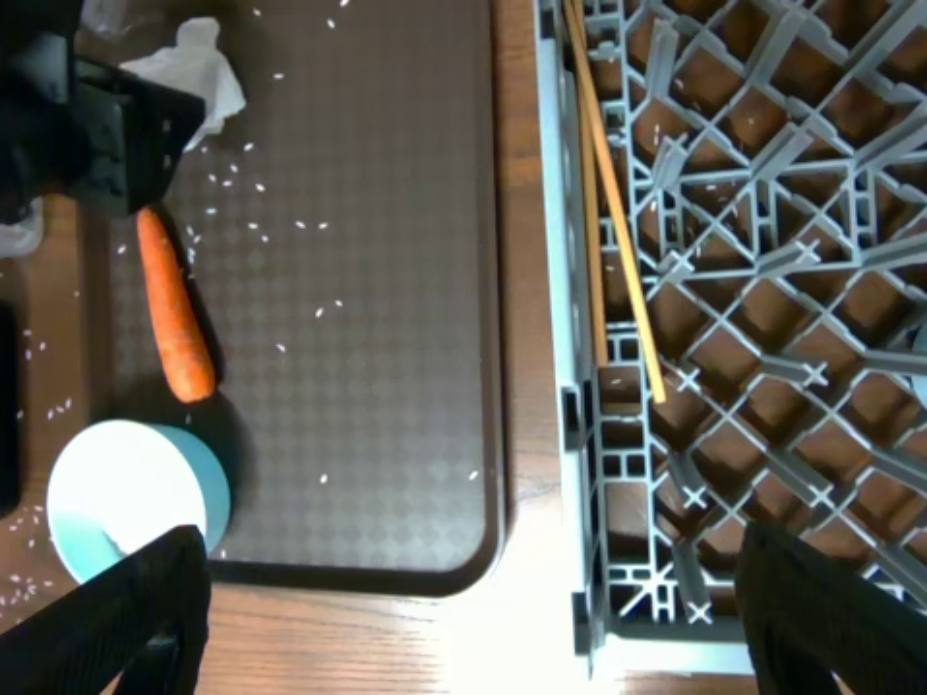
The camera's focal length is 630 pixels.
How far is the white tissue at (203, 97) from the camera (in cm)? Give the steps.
Real span ≈ 5.8 cm
Edges: (171, 47), (222, 125)
Apparent span = sqrt((222 - 171)^2 + (125 - 47)^2) = 93 px
Distance from the camera = focal length * real span / apparent span = 630 * 5.8 / 93 = 39.3 cm
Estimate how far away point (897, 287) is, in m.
0.335
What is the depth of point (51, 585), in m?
0.470
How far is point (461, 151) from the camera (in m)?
0.392
